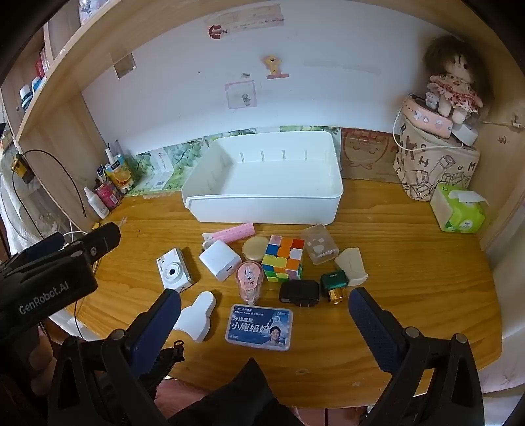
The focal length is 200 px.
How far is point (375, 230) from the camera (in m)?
0.353
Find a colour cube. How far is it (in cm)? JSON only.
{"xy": [281, 263], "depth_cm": 28.6}
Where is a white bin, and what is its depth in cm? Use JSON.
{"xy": [283, 176], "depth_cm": 48.9}
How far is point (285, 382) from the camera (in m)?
0.224
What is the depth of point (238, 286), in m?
0.316
